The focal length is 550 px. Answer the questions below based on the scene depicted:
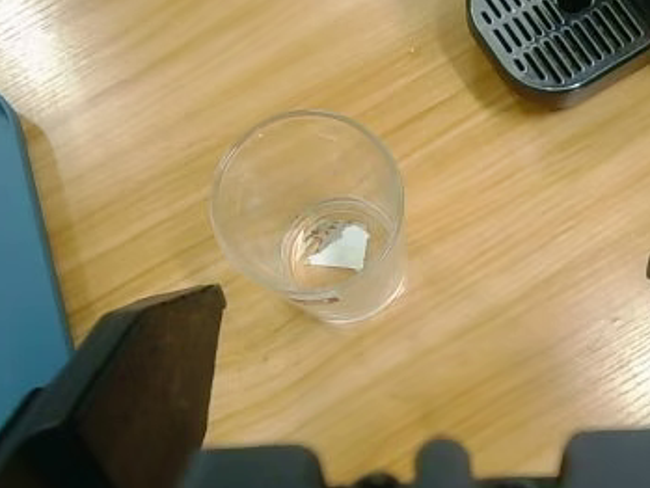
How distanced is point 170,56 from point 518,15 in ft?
0.620

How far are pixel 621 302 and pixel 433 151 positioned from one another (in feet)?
0.414

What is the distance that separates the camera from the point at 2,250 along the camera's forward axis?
0.323 m

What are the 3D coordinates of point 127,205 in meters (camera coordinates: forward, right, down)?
(0.321, -0.101, -0.018)

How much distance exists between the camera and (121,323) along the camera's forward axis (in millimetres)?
96

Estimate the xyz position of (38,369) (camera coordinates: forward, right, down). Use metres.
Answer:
(0.300, -0.140, 0.064)

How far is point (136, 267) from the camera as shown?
0.310m

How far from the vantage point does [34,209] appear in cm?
31.8

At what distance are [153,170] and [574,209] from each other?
0.223 meters

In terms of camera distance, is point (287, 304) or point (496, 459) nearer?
point (496, 459)

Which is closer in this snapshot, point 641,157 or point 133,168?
point 641,157

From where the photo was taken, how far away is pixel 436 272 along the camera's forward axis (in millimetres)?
280

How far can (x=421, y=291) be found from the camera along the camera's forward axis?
0.279m

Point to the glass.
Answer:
(308, 216)

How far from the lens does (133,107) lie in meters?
0.338

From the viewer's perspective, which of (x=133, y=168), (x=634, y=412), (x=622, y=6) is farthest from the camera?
(x=133, y=168)

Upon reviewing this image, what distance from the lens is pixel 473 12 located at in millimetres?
289

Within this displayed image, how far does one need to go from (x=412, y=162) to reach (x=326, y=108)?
0.182ft
